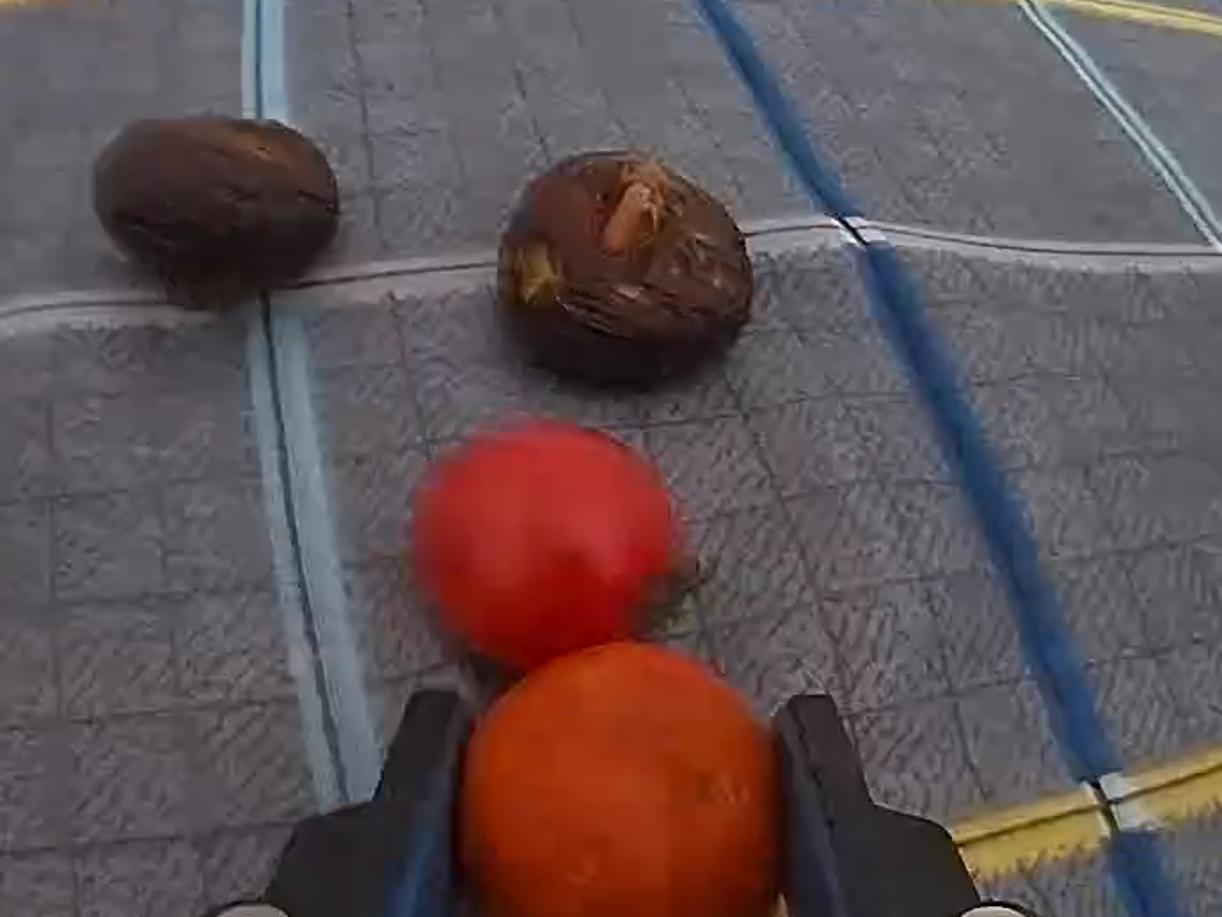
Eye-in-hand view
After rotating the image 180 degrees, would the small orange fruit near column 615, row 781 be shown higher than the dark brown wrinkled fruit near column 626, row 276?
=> yes
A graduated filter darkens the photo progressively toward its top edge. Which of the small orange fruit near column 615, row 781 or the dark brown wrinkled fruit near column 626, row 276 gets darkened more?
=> the dark brown wrinkled fruit
